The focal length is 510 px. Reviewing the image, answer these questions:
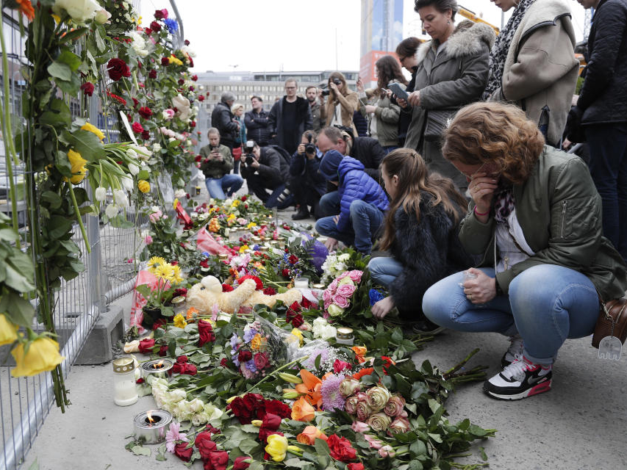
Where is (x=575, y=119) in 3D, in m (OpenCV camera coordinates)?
(1.73, -0.77, 3.36)

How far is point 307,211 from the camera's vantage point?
7017 millimetres

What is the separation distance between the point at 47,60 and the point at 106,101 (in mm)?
1289

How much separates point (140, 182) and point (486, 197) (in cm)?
198

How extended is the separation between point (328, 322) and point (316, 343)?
1.90 ft

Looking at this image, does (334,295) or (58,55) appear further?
(334,295)

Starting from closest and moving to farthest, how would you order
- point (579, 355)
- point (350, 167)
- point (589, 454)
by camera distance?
1. point (589, 454)
2. point (579, 355)
3. point (350, 167)

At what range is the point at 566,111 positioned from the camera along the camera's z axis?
9.32ft

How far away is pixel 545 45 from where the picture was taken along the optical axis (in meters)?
2.71

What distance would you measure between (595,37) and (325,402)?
2805mm

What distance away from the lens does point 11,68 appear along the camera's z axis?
1.29 m

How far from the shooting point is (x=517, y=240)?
217cm

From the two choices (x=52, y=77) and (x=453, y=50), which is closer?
(x=52, y=77)

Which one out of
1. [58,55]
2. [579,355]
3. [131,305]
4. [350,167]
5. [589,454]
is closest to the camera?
[58,55]

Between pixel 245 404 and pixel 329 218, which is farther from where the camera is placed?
pixel 329 218

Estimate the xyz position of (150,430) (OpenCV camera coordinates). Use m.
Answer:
(-0.58, 0.70, 1.82)

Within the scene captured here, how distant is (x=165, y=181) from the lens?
176 inches

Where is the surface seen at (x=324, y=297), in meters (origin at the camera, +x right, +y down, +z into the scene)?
(0.07, 0.37, 3.01)

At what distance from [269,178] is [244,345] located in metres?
5.58

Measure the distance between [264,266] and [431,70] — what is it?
6.10 ft

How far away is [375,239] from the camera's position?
4299mm

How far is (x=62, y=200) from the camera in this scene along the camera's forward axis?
1.44 m
